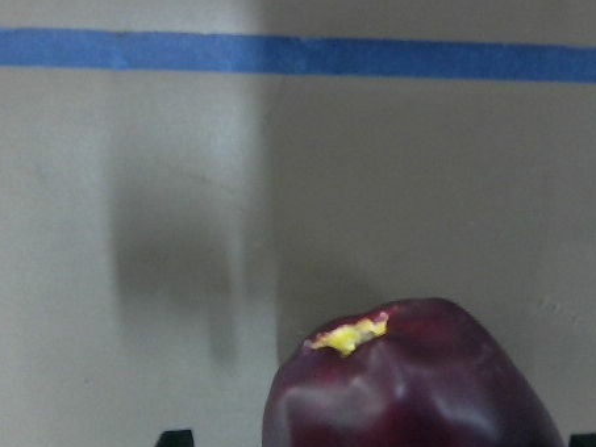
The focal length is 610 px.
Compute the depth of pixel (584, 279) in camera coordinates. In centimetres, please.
It's about 18.7 centimetres away.
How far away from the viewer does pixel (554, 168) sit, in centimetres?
I'd say 17.7 centimetres.
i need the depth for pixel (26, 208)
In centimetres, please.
17.6 centimetres, roughly.
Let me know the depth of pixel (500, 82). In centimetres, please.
Depth: 17.0 centimetres.
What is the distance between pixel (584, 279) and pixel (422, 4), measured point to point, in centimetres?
That's roughly 9.8 centimetres.
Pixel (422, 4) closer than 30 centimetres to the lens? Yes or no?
Yes
